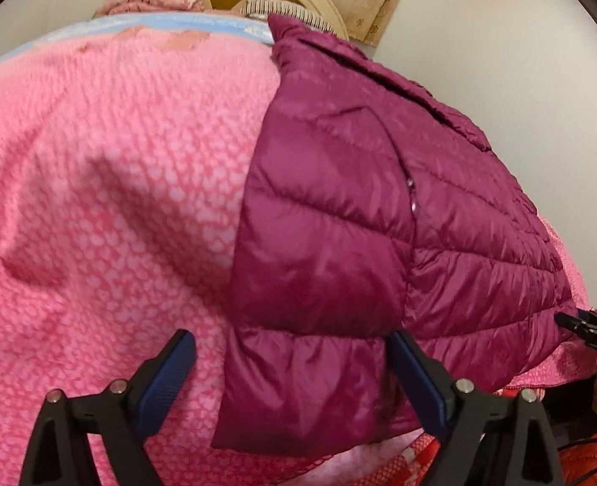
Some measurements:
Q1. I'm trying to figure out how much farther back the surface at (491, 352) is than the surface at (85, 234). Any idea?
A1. roughly 50 mm

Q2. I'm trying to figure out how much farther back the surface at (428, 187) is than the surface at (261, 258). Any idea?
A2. roughly 40 mm

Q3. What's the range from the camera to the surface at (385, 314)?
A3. roughly 101 mm

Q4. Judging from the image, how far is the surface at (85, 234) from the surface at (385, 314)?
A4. roughly 131 mm

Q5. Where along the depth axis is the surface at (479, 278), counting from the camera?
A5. roughly 127 mm

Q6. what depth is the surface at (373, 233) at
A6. roughly 105 mm

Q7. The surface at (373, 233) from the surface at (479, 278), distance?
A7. roughly 85 mm

